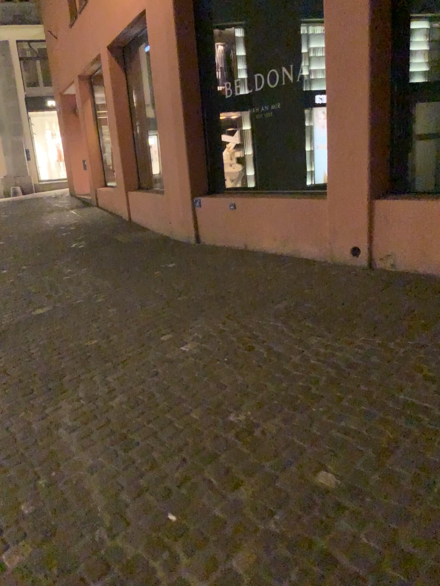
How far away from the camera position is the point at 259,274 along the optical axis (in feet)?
15.7

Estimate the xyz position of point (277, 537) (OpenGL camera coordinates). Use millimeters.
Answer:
(197, -852, -1657)

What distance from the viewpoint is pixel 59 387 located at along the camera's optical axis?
304 cm

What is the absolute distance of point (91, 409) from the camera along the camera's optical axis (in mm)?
2699

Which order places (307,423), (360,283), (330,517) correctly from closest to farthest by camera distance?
(330,517) < (307,423) < (360,283)

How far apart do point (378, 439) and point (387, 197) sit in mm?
2973

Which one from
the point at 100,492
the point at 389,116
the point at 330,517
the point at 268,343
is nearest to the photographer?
the point at 330,517

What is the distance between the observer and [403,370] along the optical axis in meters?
2.63

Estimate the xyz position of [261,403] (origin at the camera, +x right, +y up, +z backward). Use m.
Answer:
(0.22, -0.60, -2.51)

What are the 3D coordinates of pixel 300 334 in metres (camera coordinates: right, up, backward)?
(0.55, -0.32, -3.29)

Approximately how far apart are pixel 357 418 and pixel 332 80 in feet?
11.3

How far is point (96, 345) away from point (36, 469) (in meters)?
1.43

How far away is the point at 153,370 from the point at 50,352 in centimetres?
100

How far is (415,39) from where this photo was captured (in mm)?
4184

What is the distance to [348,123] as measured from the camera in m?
4.58

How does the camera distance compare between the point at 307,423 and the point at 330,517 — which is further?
the point at 307,423

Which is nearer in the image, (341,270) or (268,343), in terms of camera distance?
(268,343)

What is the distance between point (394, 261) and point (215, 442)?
2.93 metres

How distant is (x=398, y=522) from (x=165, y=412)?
4.19 ft

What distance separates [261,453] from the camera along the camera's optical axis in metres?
2.12

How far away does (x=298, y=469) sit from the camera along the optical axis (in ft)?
6.53

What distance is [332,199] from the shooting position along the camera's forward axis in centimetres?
490

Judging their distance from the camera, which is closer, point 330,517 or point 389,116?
point 330,517
